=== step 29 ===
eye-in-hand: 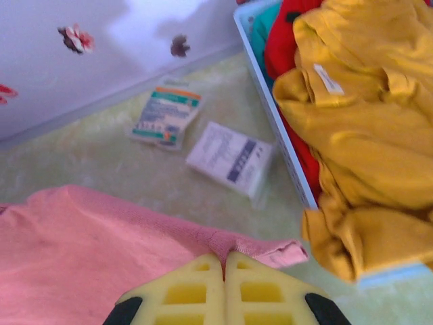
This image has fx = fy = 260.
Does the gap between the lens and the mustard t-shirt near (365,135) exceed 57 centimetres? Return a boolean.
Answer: False
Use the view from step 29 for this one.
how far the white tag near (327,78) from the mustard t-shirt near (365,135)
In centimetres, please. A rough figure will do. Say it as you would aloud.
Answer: Seven centimetres.
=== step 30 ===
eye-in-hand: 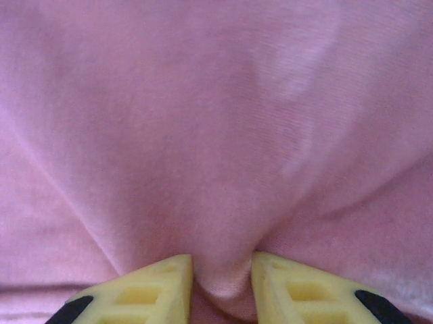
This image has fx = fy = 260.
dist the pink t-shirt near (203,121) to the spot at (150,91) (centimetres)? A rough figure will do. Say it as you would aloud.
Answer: Two centimetres.
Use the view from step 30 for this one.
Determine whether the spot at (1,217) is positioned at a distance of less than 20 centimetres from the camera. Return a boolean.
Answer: True
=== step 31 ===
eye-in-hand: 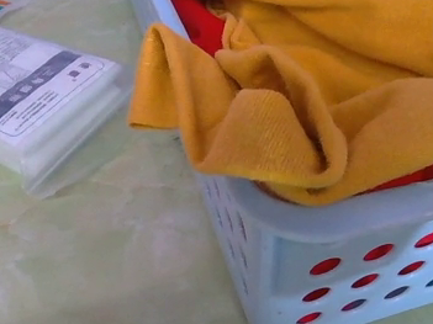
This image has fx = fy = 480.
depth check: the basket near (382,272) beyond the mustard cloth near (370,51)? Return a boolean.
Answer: False
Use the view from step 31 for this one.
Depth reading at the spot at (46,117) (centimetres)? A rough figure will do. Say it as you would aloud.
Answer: Twenty-one centimetres.
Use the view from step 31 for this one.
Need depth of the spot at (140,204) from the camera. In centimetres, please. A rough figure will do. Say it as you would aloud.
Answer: Twenty-one centimetres.
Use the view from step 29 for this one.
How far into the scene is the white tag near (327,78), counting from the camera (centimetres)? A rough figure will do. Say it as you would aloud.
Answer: Twenty-six centimetres.
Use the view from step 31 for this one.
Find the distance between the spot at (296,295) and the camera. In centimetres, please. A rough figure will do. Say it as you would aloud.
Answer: Thirteen centimetres.
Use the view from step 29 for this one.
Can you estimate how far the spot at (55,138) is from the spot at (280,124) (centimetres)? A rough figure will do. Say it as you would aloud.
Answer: Thirty-six centimetres.
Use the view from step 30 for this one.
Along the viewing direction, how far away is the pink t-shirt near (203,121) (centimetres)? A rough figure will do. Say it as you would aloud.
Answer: Eight centimetres.
